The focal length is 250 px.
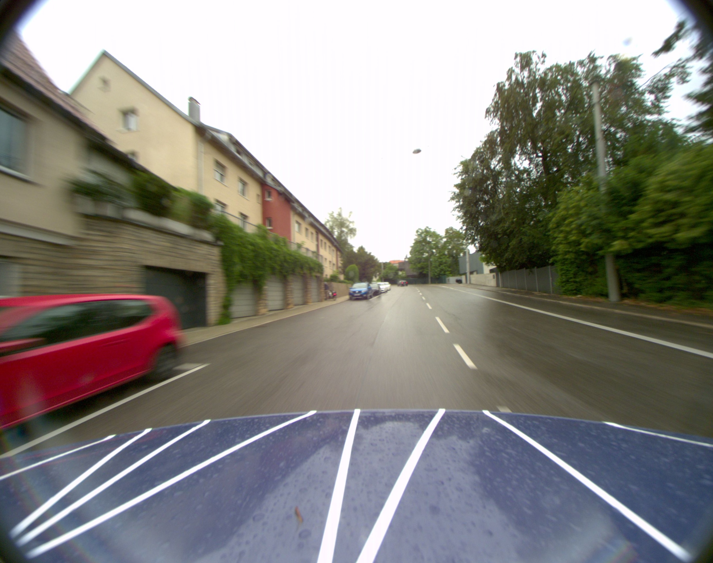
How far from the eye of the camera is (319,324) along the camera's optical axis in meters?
10.2

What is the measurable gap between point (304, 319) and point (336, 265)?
128 ft

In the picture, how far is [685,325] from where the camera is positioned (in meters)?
6.86

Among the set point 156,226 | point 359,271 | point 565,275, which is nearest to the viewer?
point 156,226

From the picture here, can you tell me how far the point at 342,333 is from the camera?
8.19 metres

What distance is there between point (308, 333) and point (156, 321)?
184 inches

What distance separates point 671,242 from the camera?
307 inches

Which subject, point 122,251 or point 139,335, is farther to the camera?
point 122,251

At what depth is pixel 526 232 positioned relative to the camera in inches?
651

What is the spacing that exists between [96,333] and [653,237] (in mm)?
13671

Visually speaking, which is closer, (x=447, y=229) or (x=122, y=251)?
(x=122, y=251)

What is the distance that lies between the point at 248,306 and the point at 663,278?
16.3 metres

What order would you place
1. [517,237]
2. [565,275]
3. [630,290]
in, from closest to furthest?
[630,290] → [565,275] → [517,237]

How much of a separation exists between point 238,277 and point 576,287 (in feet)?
55.7

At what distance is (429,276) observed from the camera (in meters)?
62.3

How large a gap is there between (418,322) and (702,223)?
8463 mm

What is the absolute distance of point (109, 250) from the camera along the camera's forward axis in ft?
21.2

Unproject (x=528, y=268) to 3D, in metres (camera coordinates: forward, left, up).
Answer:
(19.78, -13.45, 1.24)

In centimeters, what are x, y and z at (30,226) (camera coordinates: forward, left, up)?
(517, 676, 120)

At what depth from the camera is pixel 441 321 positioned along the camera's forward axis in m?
9.76

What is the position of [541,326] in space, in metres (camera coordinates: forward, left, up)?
(7.97, -5.85, -1.34)

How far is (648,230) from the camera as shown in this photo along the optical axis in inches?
327
